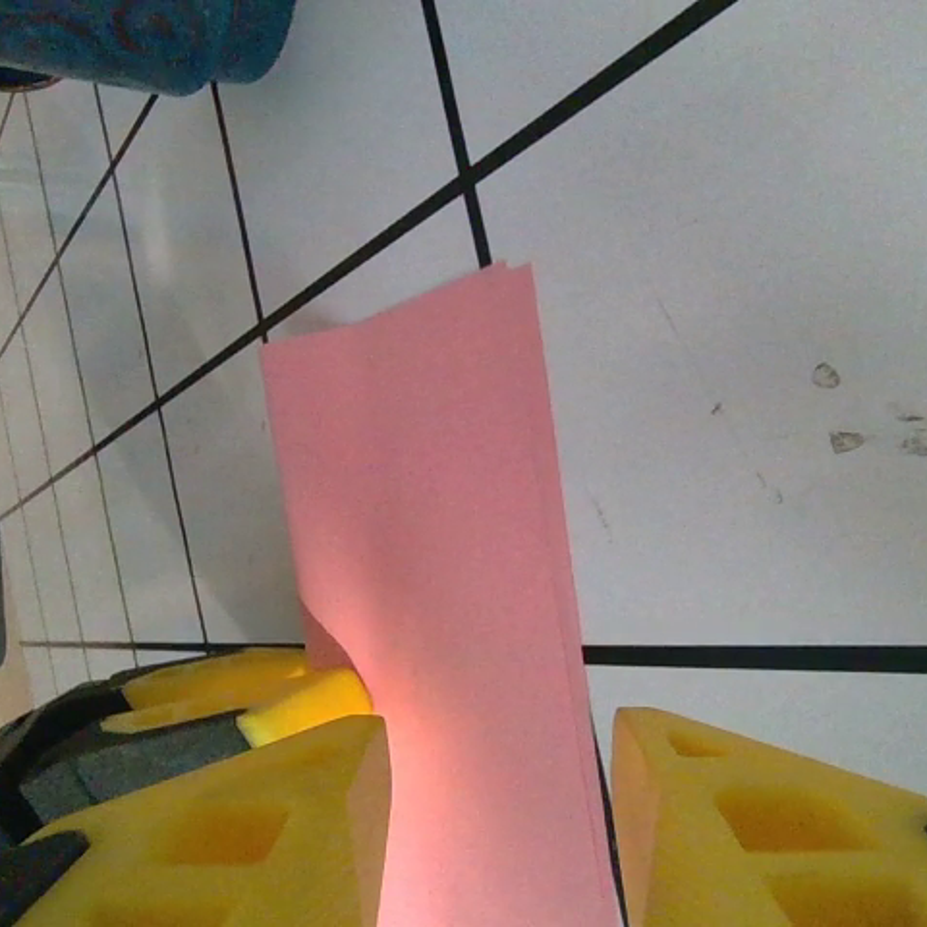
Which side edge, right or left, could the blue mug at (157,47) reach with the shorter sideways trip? left
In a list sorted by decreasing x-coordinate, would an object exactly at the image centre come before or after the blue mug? before
